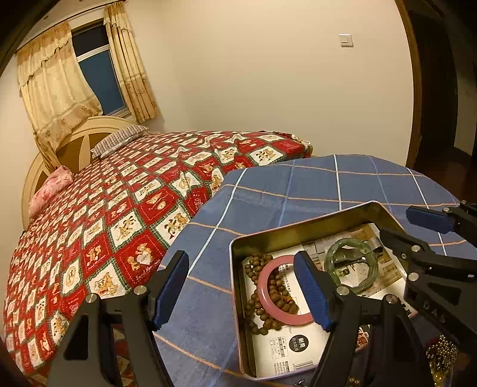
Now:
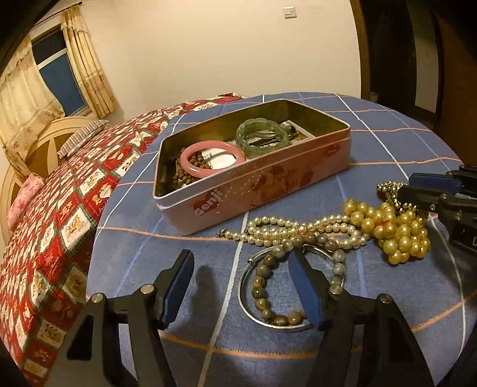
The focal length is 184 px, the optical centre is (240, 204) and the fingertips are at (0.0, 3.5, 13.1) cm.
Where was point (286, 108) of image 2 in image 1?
[377, 212]
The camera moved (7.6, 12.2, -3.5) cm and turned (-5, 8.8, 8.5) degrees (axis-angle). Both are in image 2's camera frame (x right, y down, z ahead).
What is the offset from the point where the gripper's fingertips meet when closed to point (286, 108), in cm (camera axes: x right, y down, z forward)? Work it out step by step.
Match in image 1: (377, 212)
Lens distortion: too large to triangulate
Estimated depth ≈ 25.9 cm
Right of the camera ≈ 7.5 cm
Down from the camera ≈ -15.5 cm
From the fingertips = (right, down, depth) - fingertips = (7.5, -15.5, 25.9) - (0.0, 3.5, 13.1) = (7.5, -19.0, 12.8) cm
Between the fingers? no
